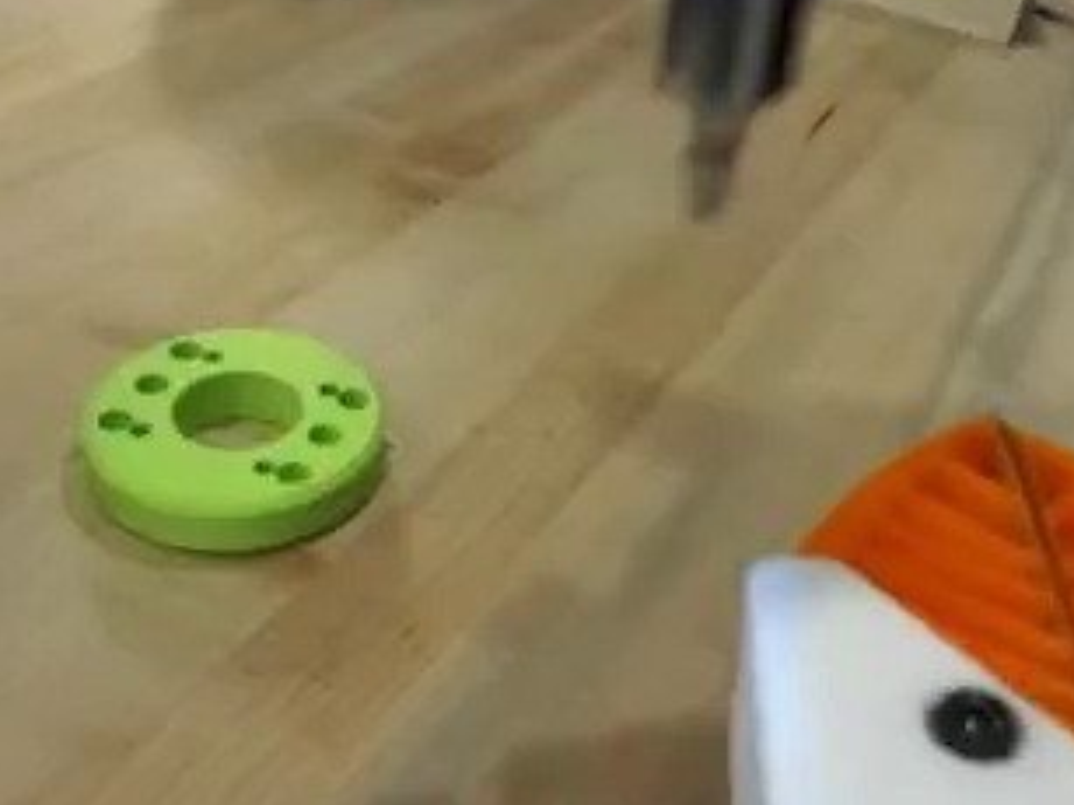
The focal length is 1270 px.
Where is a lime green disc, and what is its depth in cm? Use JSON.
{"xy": [229, 428], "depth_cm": 41.0}
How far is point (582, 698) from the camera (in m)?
0.352
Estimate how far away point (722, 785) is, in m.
0.339
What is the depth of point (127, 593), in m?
0.354
